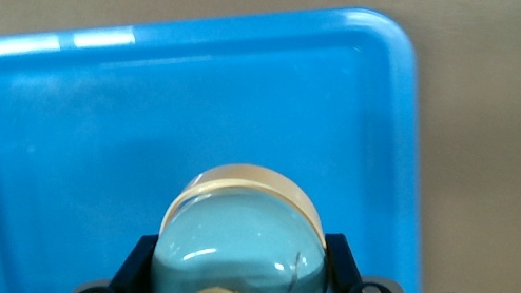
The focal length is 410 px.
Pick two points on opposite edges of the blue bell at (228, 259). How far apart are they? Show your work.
Actual size ≈ 5.6 cm
Endpoints: (152, 259), (326, 259)
Apparent size = 326 - 152 = 174 px
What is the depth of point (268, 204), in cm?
12.9
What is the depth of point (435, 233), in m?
0.290
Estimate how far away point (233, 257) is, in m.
0.119
